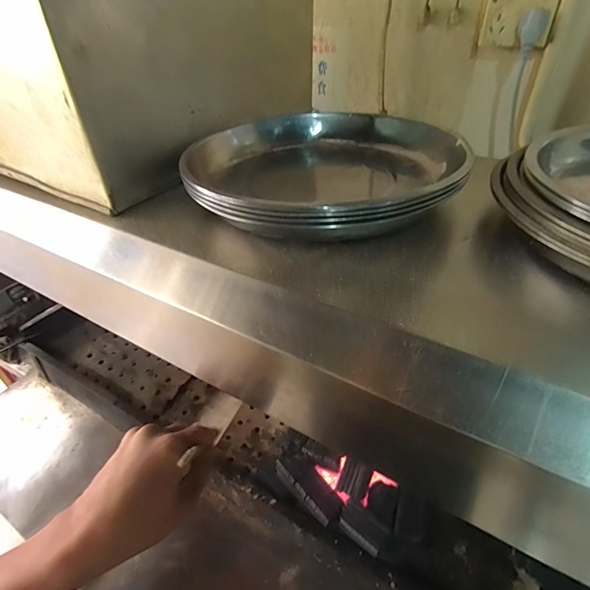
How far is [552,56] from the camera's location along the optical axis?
1.686 ft

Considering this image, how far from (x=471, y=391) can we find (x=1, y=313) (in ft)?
4.50

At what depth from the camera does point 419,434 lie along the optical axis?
1.992ft

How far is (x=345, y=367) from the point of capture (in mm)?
199

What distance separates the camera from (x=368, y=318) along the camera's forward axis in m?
0.20

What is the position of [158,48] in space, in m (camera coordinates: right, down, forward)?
(-0.106, -0.191, 0.290)

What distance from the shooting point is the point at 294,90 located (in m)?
0.46

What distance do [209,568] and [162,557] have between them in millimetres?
85

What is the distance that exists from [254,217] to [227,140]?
154 mm

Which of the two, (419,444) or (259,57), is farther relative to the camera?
(419,444)

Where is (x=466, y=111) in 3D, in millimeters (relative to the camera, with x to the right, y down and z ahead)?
(283, -303, 616)

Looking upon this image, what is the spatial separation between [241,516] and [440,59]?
2.829ft

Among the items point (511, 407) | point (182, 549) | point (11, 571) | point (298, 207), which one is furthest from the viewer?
point (182, 549)

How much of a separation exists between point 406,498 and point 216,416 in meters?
0.39

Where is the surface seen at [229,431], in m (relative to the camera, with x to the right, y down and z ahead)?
(-0.132, 0.275, 0.751)

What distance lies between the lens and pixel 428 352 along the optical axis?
18.5 cm

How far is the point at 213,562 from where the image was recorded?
2.146ft

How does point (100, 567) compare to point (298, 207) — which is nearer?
point (298, 207)

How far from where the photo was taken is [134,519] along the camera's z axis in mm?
290

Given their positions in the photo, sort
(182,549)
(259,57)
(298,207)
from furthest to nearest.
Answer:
(182,549) > (259,57) > (298,207)

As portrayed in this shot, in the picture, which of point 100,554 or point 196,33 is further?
point 196,33

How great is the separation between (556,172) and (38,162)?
417 millimetres

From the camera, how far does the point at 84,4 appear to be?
0.23 m
